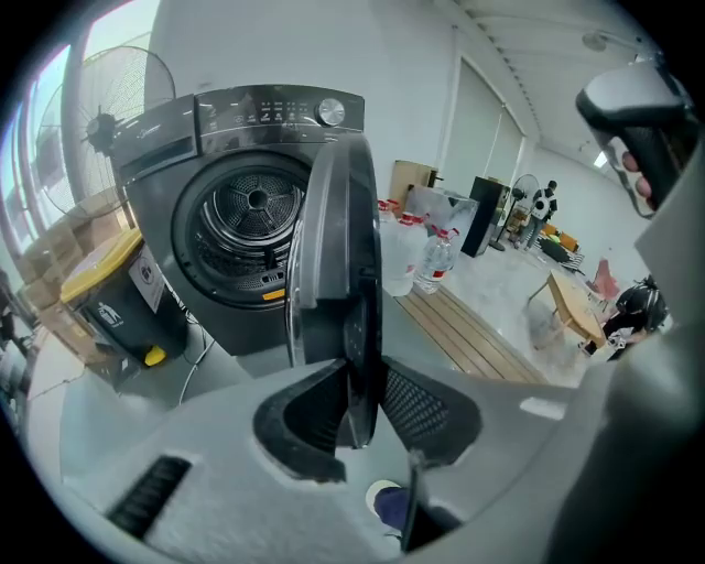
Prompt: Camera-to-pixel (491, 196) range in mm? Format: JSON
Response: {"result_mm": 1620}

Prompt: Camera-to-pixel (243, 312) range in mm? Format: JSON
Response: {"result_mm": 491}

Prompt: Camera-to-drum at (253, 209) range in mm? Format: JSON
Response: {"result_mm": 726}

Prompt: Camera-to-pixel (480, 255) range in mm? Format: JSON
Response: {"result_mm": 2194}

